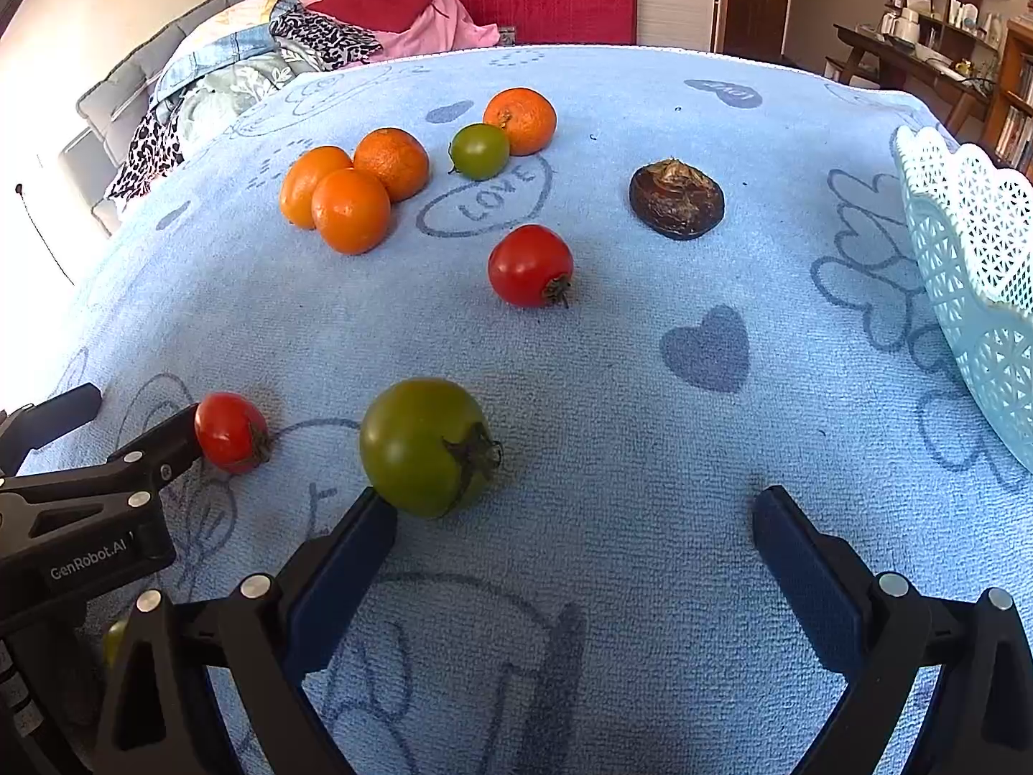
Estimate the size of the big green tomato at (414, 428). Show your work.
Real size ≈ 3.2 cm
Opposite edges: (389, 386), (460, 503)
Size in the image = √((460 − 389)² + (503 − 386)²) = 137 px
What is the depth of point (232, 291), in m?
0.167
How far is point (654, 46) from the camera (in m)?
2.474
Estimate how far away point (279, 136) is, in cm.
27.7
